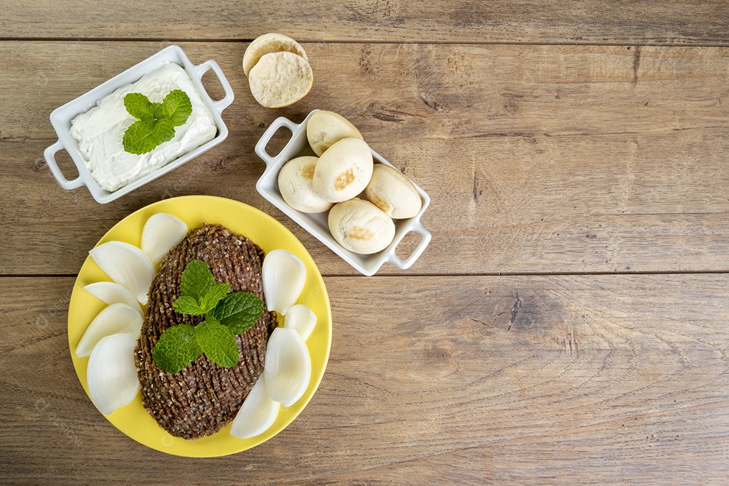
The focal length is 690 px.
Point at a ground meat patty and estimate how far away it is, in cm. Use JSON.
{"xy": [202, 376], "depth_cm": 53.2}
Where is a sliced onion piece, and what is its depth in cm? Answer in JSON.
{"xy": [112, 372], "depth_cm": 54.5}
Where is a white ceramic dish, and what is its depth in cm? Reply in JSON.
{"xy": [109, 88], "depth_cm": 55.0}
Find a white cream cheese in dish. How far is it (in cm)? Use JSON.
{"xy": [117, 119], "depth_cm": 53.8}
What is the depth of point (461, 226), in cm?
60.2
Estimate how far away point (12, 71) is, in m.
0.585
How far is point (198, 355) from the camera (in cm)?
51.7
